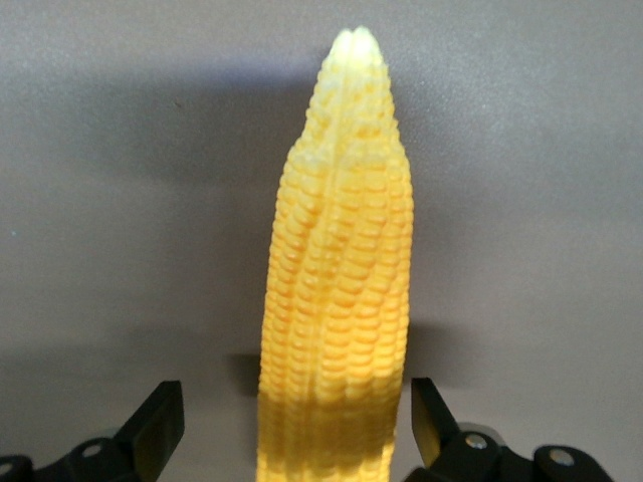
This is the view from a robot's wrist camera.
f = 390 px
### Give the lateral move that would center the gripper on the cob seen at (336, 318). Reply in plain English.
Approximately 14 mm to the right.

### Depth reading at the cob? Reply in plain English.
Depth: 111 mm.

